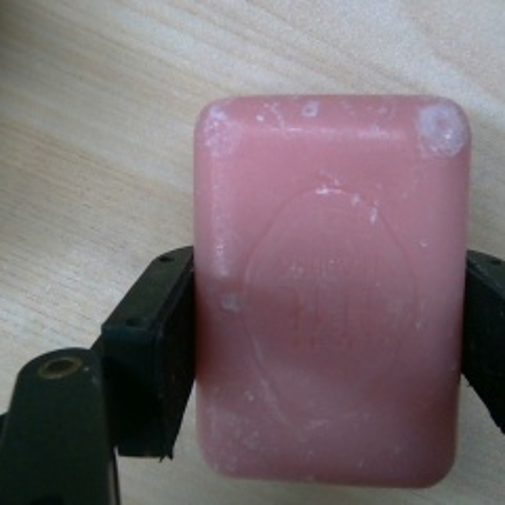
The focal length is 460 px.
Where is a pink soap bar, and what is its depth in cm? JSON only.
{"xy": [331, 196], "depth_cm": 7.5}
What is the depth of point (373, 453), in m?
0.081
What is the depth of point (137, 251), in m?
0.117
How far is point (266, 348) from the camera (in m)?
0.080
